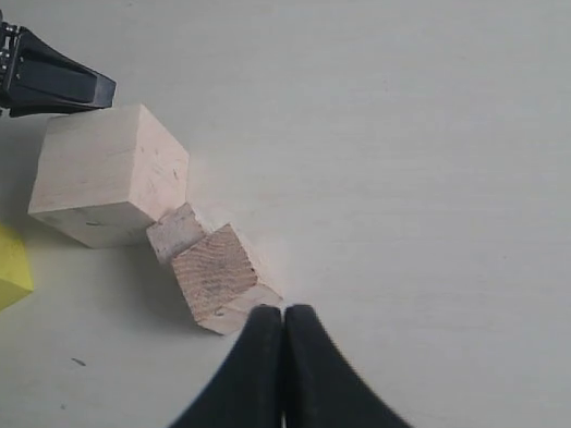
- What depth would a depth sensor at the camera report for the surface at (403, 204), in millimetres?
= 381
- Is the separation between the surface at (82, 378) and the camera under 300 mm?
= No
- Where along the depth axis is the surface at (64, 416), counting from the camera, in millimetres?
= 397
